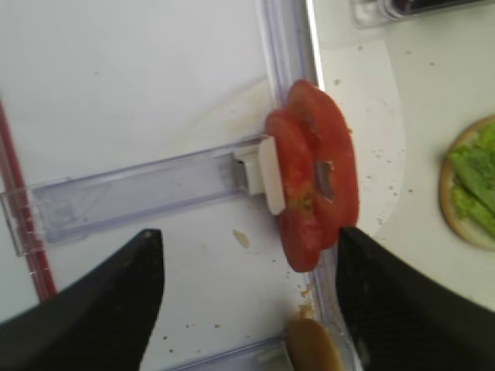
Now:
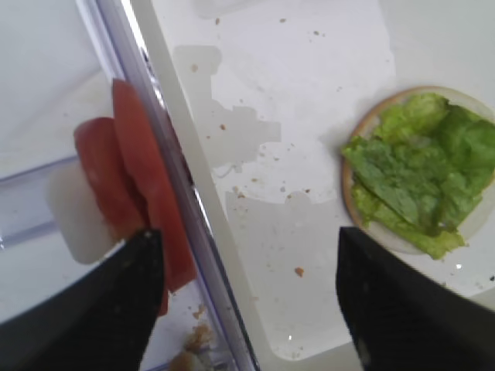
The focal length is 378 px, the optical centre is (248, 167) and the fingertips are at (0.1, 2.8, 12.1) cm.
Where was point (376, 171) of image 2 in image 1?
[476, 174]
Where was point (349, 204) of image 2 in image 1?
[446, 203]
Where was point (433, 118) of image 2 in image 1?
out of view
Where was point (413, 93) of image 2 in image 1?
out of view
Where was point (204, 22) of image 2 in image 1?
[350, 48]
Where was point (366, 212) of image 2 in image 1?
[464, 209]
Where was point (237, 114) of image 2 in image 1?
[363, 121]
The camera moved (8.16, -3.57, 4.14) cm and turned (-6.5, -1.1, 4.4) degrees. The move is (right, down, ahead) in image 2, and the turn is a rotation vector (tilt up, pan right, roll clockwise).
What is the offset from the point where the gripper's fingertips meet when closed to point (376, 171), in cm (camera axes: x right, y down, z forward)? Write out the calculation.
Same point in image 1: (476, 174)
Lens distortion: small
Corrected for the turn = (476, 174) rotated by (6.5, 1.1, -4.4) degrees = (486, 113)
Parallax in x = 486 - 376 = 110 px
Pixels from centre = 486 - 248 = 238 px
Depth = (focal length · move right - pixels from centre · move ahead) / parallax = (378 · 8.16 - 238 · 4.14) / 110 = (3084.48 - 985.32) / 110 = 2099.16 / 110 = 19.1 cm
Right of the camera = (x - centre x) · depth / focal length = (376 - 248) · 19.1 / 378 = 6.5 cm
Down from the camera = (y - centre y) · depth / focal length = (171 - 167) · 19.1 / 378 = 0.2 cm
Offset = (right, down, depth) - fingertips = (6.5, 0.2, 19.1) - (0.1, 2.8, 12.1) = (6.4, -2.6, 7.0) cm
Would closing now pinch that exact spot? no
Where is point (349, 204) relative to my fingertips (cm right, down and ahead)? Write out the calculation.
Same point in image 1: (446, 203)
Lens distortion: small
Corrected for the turn = (446, 203) rotated by (6.5, 1.1, -4.4) degrees = (455, 145)
Parallax in x = 455 - 349 = 106 px
Pixels from centre = 455 - 248 = 207 px
Depth = (focal length · move right - pixels from centre · move ahead) / parallax = (378 · 8.16 - 207 · 4.14) / 106 = (3084.48 - 856.98) / 106 = 2227.5 / 106 = 21.0 cm
Right of the camera = (x - centre x) · depth / focal length = (349 - 248) · 21.0 / 378 = 5.6 cm
Down from the camera = (y - centre y) · depth / focal length = (204 - 167) · 21.0 / 378 = 2.1 cm
Offset = (right, down, depth) - fingertips = (5.6, 2.1, 21.0) - (0.1, 2.8, 12.1) = (5.5, -0.7, 8.9) cm
Would closing now pinch that exact spot? no
